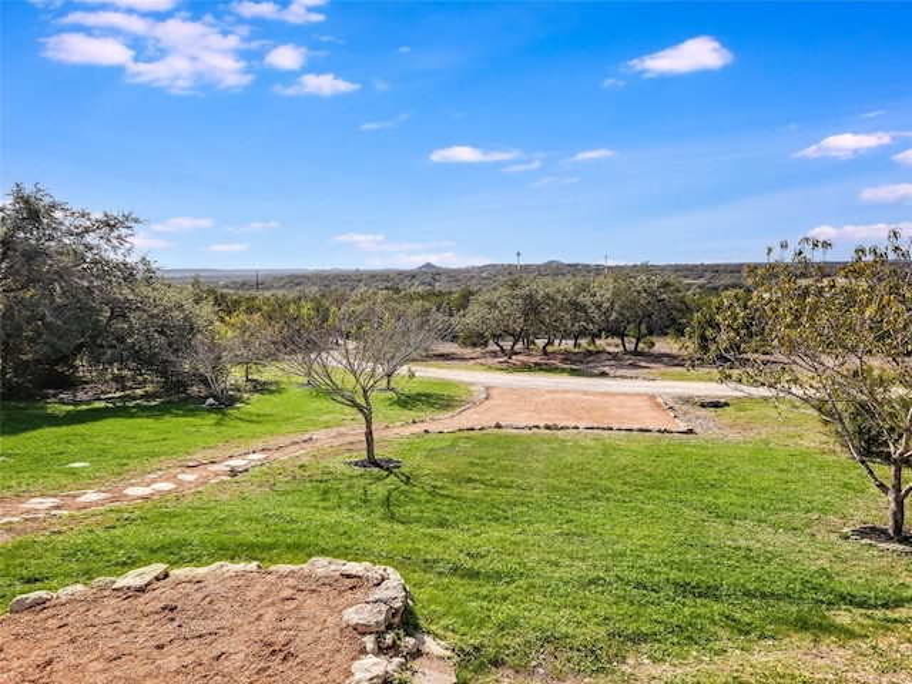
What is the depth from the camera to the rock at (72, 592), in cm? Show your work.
Opposite edges: (56, 595), (86, 586)
Real size parallel to the image plane ≈ 38.8 cm
Apparent size = √((86 - 56)² + (595 - 586)²) = 31 px
Focal length ≈ 560 px
Distance = focal length · real size / apparent size = 560 · 38.8 / 31 = 700.9 cm
